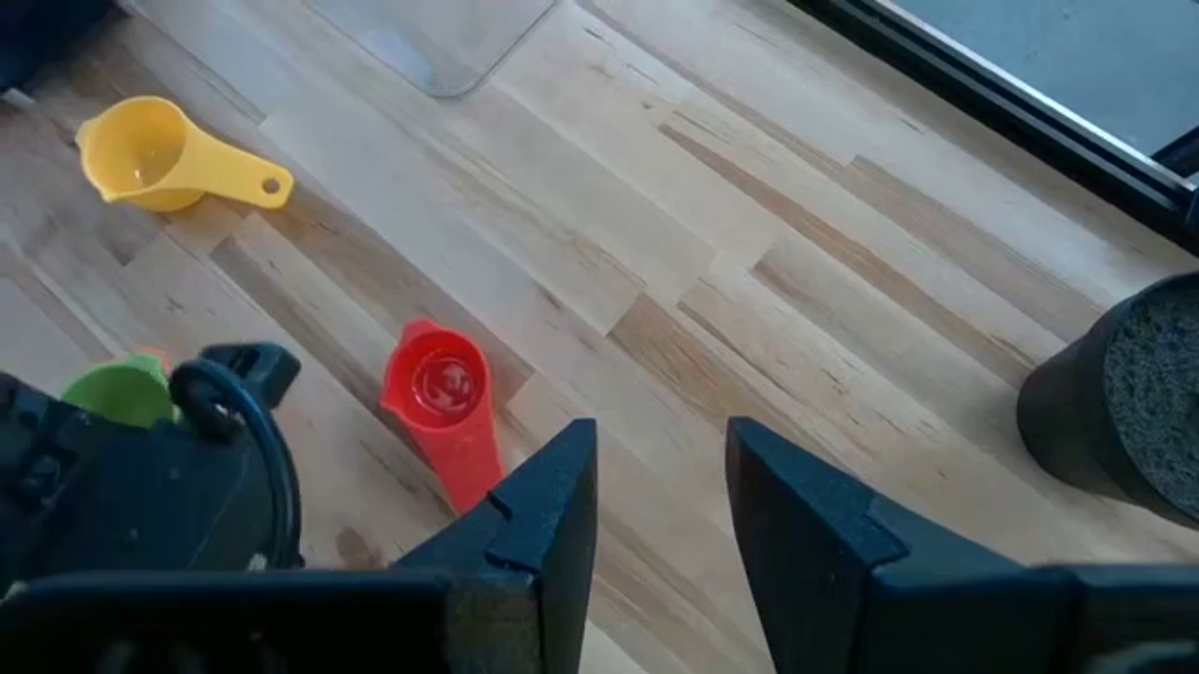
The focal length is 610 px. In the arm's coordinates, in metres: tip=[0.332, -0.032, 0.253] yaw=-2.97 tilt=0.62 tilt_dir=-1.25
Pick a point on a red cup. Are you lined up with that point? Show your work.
Red cup: at (439, 375)
Going straight down, the gripper lands at: (677, 483)
Offset right in the image ~ -0.145 m
Offset up in the image ~ 0.065 m
Image right, in the arm's axes = (cos(yaw), sin(yaw)) = (cos(-2.97), sin(-2.97)) = (-0.985, -0.171)
Image up, in the arm's axes = (-sin(yaw), cos(yaw)) = (0.171, -0.985)
Move = offset right * image right + offset up * image up = -0.145 * (-0.985, -0.171) + 0.065 * (0.171, -0.985) = (0.154, -0.039) m
Goal = tip + move = (0.332, -0.032) + (0.154, -0.039) = (0.486, -0.071) m
Length of the move = sqrt(0.154**2 + (-0.039)**2) = 0.159 m
Lined up (within 0.02 m)? 0.159 >= 0.02, so no
